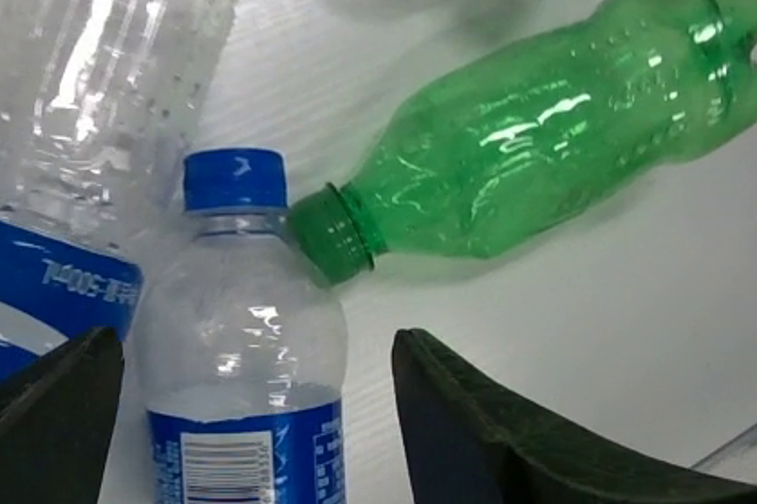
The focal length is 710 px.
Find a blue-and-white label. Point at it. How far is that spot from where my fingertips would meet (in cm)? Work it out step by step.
Where the fingertips would meet: at (253, 342), depth ≈ 14.9 cm
Blue-and-white label: at (250, 488), depth ≈ 17.9 cm
Ahead = object depth − fingertip depth = 17.9 − 14.9 = 3.0 cm
Right of the fingertips ≈ -0.2 cm
Down from the fingertips ≈ 4.1 cm
Total distance = √(ahead² + right² + down²) = √(3.0² + (-0.2)² + 4.1²) = 5.1 cm
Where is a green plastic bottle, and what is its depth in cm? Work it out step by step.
Pixel: (512, 145)
Opposite edges: (498, 51), (578, 213)
Apparent span = √((578 − 498)² + (213 − 51)²) = 181 px
True span ≈ 6.0 cm
Depth = focal length × true span ÷ apparent span = 710 × 6.0 ÷ 181 = 23.5 cm
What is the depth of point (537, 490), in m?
0.067
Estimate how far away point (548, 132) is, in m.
0.222
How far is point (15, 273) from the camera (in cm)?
16.0
